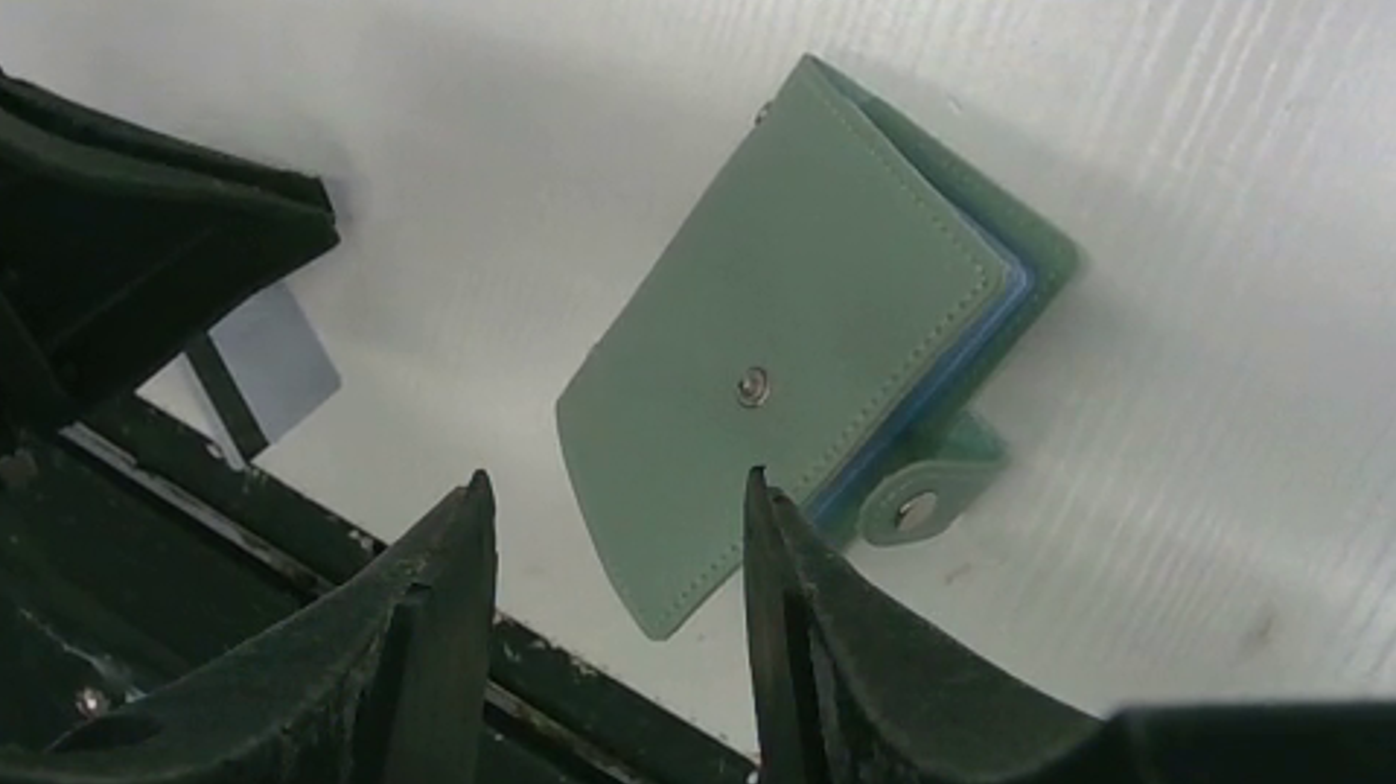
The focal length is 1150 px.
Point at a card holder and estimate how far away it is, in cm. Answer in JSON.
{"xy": [852, 278], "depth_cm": 22.0}
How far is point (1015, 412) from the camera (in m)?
0.246
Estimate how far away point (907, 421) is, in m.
0.218
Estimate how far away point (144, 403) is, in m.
0.361
